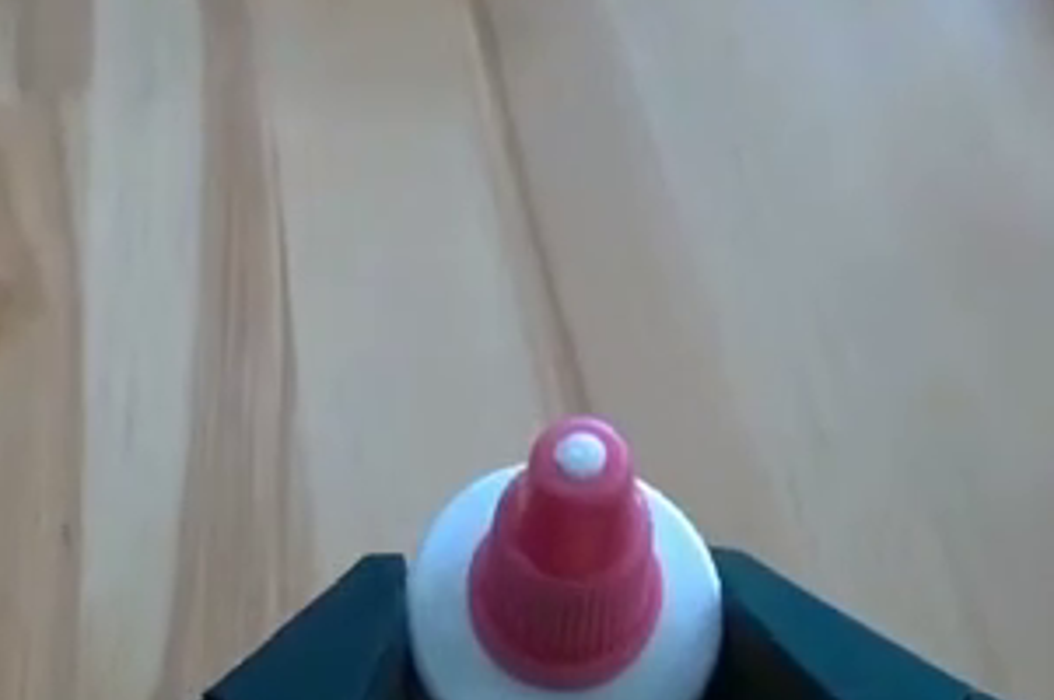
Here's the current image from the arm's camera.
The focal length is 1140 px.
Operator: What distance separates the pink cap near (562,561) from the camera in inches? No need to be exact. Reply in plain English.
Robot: The depth is 3 inches.
